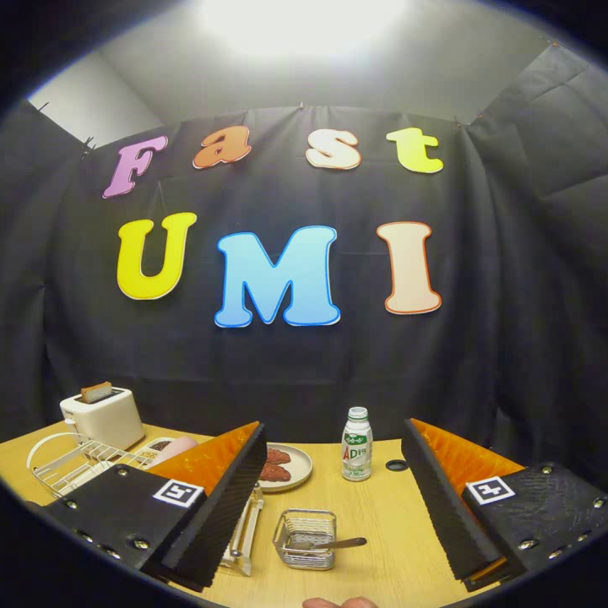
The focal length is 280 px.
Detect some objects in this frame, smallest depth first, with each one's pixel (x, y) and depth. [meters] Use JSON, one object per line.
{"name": "white plastic bottle", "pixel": [357, 440], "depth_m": 0.462}
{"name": "white round plate", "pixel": [300, 467], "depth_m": 0.525}
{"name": "yellow letter U", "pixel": [130, 278], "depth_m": 0.696}
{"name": "blue letter M", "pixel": [302, 265], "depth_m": 0.720}

